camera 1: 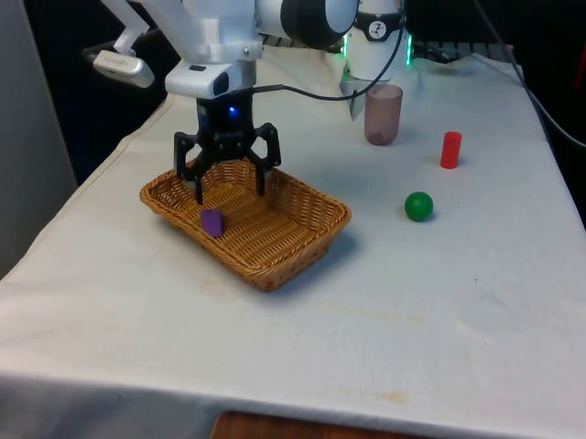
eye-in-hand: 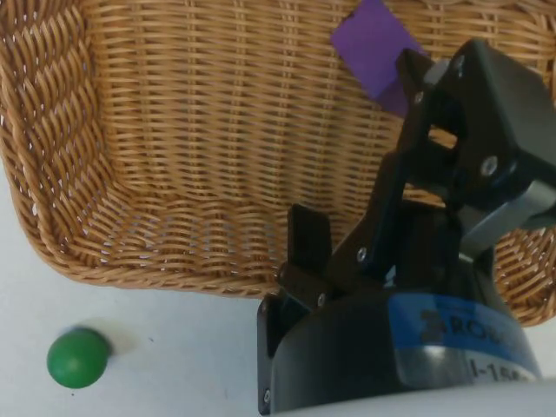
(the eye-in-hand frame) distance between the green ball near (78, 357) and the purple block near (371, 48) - 0.300m
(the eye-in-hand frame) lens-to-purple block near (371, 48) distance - 0.243m
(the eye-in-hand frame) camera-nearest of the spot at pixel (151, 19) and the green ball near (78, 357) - the spot at pixel (151, 19)
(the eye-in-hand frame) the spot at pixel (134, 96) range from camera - 0.286m
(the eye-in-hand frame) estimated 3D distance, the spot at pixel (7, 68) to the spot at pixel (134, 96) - 0.070m
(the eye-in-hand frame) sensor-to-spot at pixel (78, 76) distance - 0.267m
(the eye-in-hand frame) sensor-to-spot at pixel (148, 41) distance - 0.270m
